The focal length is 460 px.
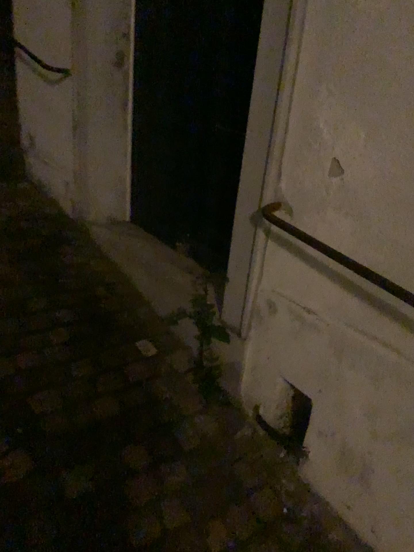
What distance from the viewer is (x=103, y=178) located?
2.40 m

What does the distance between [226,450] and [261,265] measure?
2.03 feet

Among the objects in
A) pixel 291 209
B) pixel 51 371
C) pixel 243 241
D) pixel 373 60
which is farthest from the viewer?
pixel 51 371

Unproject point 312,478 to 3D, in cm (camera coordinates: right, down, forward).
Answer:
(33, 64, 141)

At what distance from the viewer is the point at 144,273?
202cm

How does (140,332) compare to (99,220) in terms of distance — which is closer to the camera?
(140,332)

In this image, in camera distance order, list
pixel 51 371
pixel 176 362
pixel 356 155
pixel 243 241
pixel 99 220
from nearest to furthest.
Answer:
pixel 356 155 < pixel 243 241 < pixel 51 371 < pixel 176 362 < pixel 99 220

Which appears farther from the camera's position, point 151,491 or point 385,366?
point 151,491

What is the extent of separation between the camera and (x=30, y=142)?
288 centimetres

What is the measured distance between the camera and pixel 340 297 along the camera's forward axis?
125cm

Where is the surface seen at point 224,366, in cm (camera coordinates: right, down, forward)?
(6, 35, 165)

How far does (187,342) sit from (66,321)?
498 mm

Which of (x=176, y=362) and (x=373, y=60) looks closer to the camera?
(x=373, y=60)

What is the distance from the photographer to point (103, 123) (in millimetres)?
2275

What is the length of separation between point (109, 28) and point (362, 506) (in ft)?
6.93

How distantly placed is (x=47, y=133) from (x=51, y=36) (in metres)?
0.52

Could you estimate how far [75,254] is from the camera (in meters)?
2.30

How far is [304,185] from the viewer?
127 centimetres

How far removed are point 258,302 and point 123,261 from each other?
88cm

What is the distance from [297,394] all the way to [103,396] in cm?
66

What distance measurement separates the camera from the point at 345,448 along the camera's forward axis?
131 cm

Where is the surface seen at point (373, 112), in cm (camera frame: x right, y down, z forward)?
(39, -37, 108)

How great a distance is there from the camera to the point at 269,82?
125 cm
